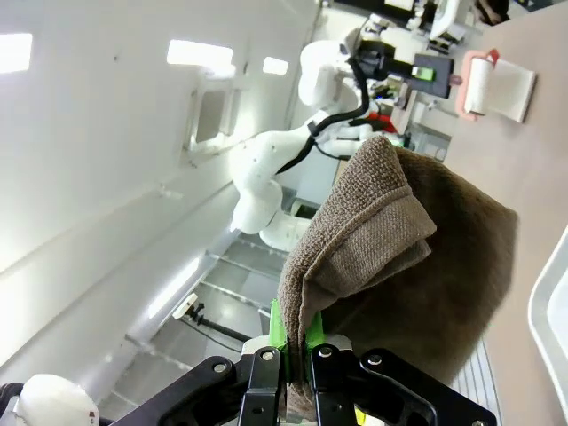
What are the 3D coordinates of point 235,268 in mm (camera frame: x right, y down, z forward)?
(-652, 676, 4331)

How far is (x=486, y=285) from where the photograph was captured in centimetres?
12.7

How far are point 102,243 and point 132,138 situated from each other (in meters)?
0.80

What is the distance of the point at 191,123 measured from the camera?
2785mm

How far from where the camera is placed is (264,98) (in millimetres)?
4091

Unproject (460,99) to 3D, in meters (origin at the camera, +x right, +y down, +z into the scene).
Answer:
(0.332, -0.223, 0.521)

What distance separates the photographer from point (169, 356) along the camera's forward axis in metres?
2.84

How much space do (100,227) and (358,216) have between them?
92.92 inches

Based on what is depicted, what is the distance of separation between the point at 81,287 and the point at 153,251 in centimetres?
87.8

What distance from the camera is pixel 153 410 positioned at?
71 mm

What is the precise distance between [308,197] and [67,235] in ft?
13.33

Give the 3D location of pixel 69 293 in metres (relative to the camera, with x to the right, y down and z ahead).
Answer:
(-1.483, 0.518, 1.869)

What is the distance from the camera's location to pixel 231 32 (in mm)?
2778

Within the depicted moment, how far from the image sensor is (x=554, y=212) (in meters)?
0.34

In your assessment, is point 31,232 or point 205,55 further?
point 205,55

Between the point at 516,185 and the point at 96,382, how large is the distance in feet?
10.19

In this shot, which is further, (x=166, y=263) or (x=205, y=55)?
(x=166, y=263)

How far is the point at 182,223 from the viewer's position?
315.2 centimetres

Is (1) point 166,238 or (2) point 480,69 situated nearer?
(2) point 480,69

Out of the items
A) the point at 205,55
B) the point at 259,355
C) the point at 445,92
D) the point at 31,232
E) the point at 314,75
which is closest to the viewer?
the point at 259,355

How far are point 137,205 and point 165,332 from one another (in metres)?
1.43

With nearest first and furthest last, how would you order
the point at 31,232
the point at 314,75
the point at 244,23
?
the point at 314,75, the point at 31,232, the point at 244,23

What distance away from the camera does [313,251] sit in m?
0.11
